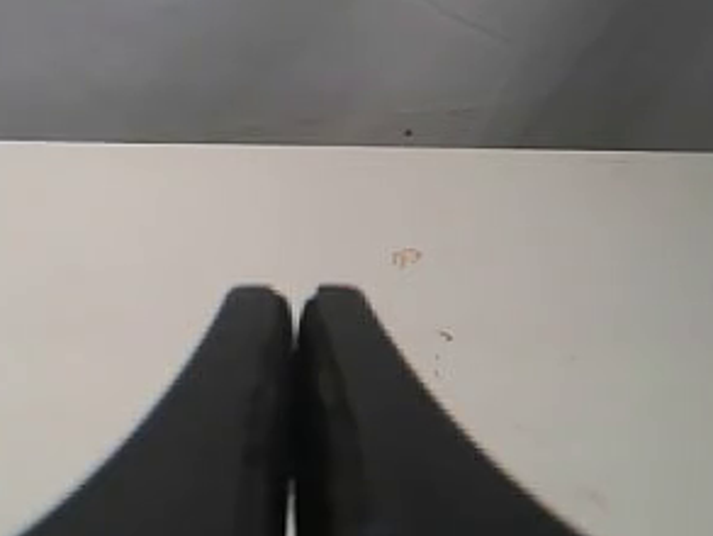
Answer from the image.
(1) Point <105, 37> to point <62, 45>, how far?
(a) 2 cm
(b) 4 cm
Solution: (b) 4 cm
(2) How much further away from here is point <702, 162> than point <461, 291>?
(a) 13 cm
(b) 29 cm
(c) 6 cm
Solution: (a) 13 cm
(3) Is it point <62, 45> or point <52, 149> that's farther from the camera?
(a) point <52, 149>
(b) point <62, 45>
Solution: (b) point <62, 45>
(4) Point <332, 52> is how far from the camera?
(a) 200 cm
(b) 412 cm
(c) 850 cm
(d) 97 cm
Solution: (d) 97 cm
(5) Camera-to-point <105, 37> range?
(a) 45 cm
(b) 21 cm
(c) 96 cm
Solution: (c) 96 cm
